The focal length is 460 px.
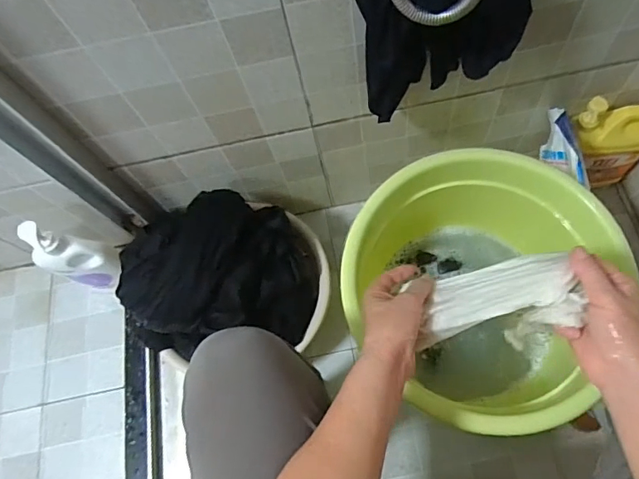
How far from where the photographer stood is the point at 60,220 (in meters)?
0.86

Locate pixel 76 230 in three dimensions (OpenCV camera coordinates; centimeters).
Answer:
(-44.3, -1.7, 88.7)

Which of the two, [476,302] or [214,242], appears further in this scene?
[214,242]

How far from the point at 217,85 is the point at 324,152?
23.3cm

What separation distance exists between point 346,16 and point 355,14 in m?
0.01

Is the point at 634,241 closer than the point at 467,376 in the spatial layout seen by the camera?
No

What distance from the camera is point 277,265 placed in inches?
29.73

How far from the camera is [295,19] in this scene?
0.53m

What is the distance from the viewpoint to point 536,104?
2.513ft

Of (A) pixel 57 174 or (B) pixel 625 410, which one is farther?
(A) pixel 57 174

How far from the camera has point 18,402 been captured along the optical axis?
974 mm

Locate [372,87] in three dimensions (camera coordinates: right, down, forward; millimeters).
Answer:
(68, -191, 573)

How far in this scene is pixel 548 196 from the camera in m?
0.61

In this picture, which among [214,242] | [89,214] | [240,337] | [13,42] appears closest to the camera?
[240,337]

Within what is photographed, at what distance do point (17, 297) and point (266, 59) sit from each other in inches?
33.13

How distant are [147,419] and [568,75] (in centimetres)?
89.4

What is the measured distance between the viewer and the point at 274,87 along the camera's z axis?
2.045 ft

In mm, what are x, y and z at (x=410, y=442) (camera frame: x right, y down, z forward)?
(166, 362, 822)

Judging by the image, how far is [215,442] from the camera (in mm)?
409

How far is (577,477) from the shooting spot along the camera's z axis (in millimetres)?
733

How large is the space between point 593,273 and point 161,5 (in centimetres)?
50.3

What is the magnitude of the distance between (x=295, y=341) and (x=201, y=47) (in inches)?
18.15

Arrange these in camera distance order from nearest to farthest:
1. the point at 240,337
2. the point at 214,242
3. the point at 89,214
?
the point at 240,337 → the point at 214,242 → the point at 89,214
